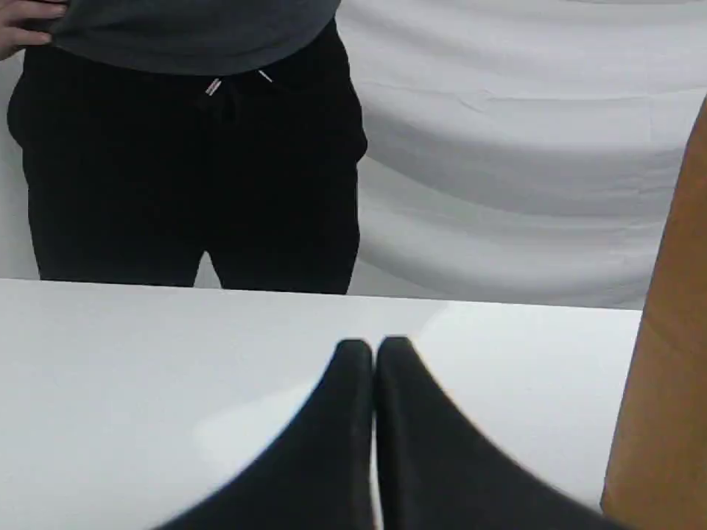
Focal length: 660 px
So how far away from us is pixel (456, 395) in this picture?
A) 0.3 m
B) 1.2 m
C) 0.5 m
C
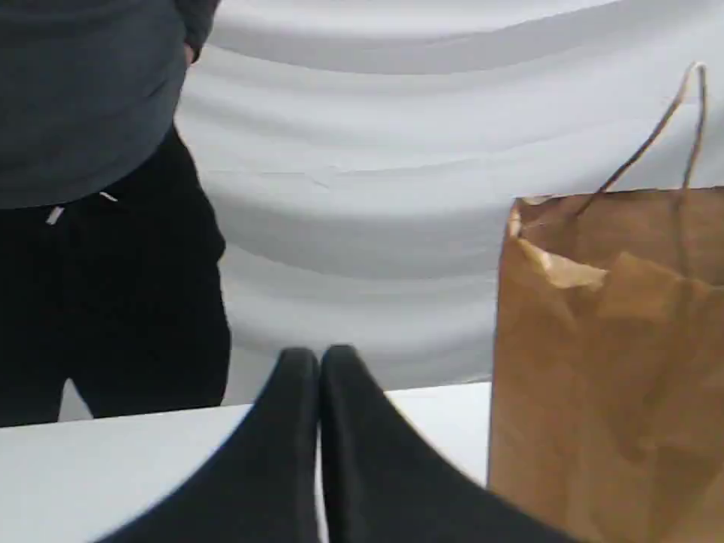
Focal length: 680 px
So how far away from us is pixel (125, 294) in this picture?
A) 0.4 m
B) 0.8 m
B
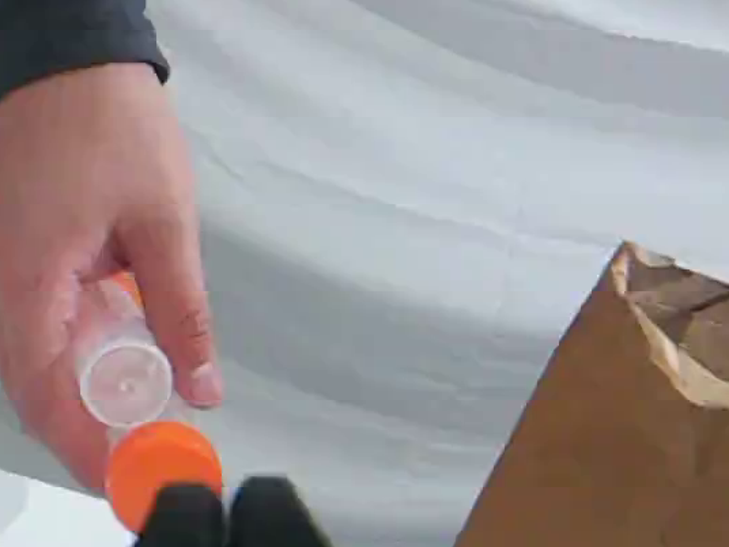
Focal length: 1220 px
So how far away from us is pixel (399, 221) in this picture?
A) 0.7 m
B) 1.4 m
B
